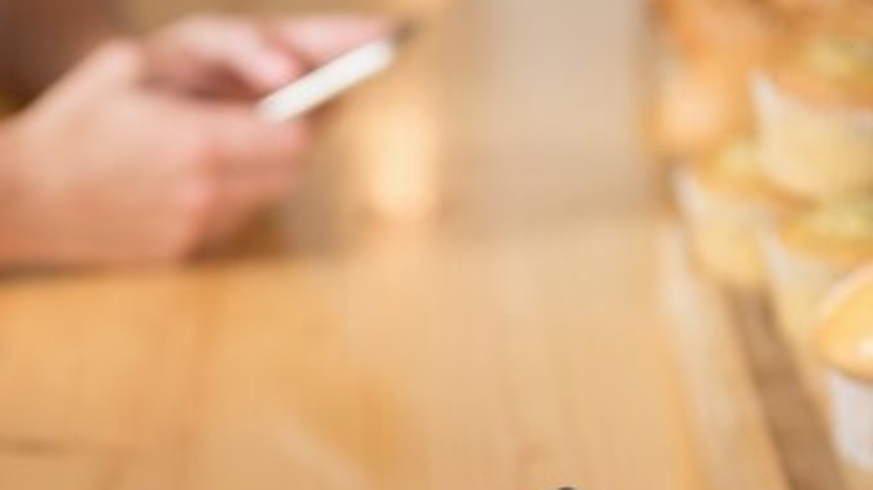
How far away from the viewer does the pastry at 728,213 sit (feet)? Roughly is fine. Answer in JSON. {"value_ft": 4}
